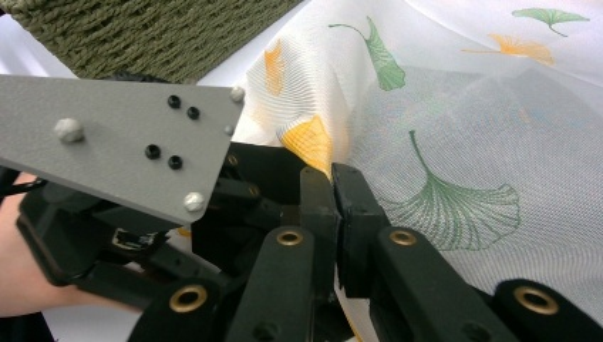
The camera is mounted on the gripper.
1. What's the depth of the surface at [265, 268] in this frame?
approx. 6.1 cm
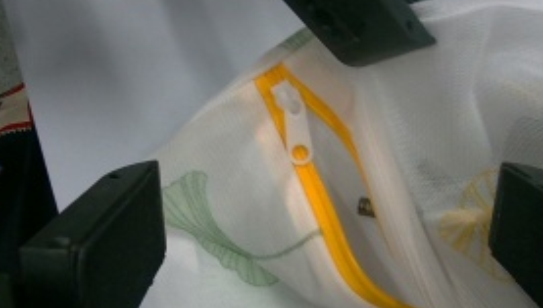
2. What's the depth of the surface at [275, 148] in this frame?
approx. 14.2 cm
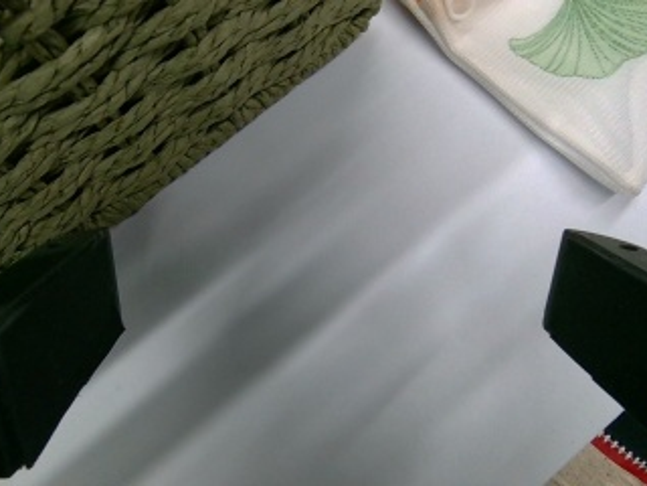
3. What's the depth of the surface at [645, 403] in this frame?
approx. 7.2 cm
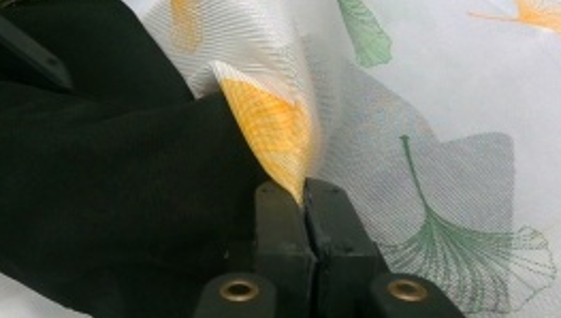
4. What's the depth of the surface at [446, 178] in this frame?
approx. 24.3 cm
